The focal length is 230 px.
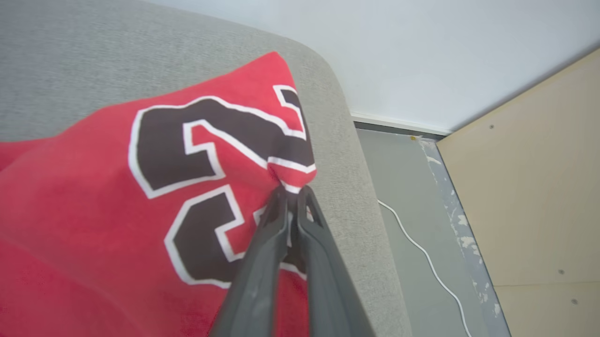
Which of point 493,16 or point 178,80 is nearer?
point 178,80

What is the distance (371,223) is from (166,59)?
273mm

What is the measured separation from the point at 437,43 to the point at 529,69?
0.359 meters

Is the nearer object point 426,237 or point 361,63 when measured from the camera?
point 361,63

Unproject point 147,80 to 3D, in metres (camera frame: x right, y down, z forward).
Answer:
(-0.136, -0.092, 0.203)

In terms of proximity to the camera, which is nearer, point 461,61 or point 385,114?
point 461,61

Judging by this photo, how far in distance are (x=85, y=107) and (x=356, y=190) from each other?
0.853ft

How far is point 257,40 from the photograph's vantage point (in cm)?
30.4

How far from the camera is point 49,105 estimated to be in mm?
161

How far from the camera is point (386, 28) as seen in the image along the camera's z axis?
1.579ft

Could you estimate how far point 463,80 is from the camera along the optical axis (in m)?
0.654

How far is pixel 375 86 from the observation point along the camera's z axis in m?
0.635

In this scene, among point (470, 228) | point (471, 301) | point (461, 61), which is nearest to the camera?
point (461, 61)

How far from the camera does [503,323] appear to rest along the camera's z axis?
2.493 feet

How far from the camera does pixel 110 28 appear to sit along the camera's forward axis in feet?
0.694

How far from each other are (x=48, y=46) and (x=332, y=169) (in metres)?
0.277

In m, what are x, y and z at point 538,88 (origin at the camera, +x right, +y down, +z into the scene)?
(0.743, -0.293, 0.681)

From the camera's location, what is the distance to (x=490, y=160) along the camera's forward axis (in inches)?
32.23

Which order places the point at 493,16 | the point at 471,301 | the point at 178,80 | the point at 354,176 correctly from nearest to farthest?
the point at 178,80 → the point at 354,176 → the point at 493,16 → the point at 471,301

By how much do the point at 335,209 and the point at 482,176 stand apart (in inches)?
34.82

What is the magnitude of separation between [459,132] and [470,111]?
0.391 ft

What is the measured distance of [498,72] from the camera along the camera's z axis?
2.089 feet

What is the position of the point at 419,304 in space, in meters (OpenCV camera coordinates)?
(0.337, 0.343, 0.636)
